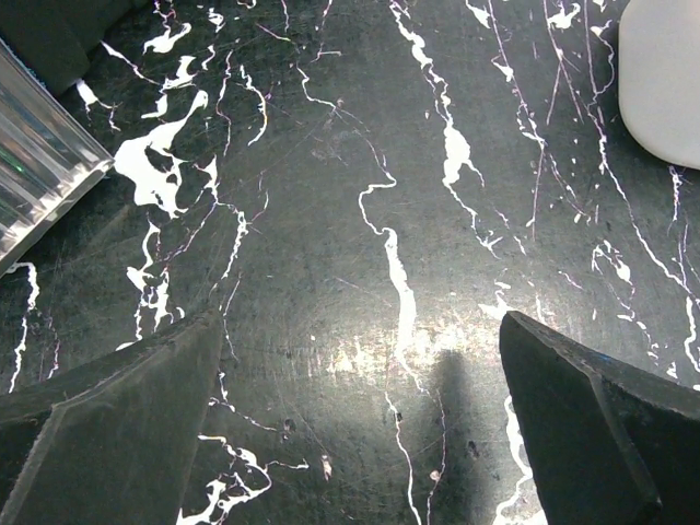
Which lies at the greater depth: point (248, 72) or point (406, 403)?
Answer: point (248, 72)
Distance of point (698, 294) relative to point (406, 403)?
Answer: 0.130 m
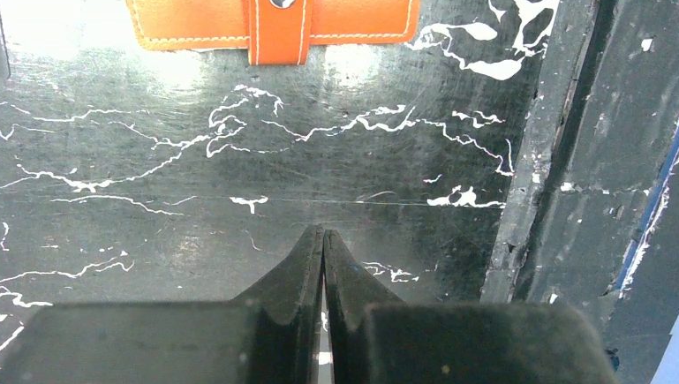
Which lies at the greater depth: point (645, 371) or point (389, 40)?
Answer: point (645, 371)
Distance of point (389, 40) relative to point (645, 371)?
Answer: 0.304 m
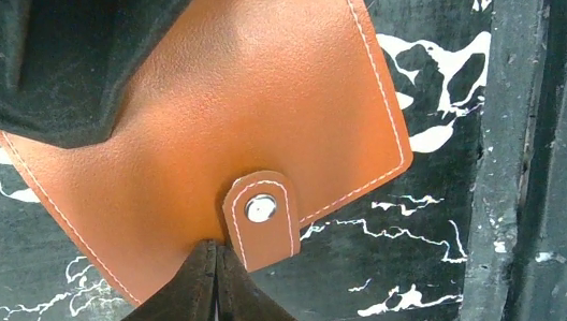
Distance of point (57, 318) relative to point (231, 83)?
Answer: 0.100 m
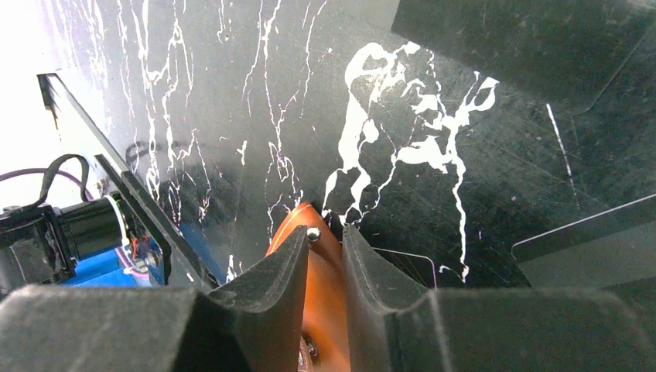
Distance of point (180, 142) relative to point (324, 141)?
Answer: 0.150 m
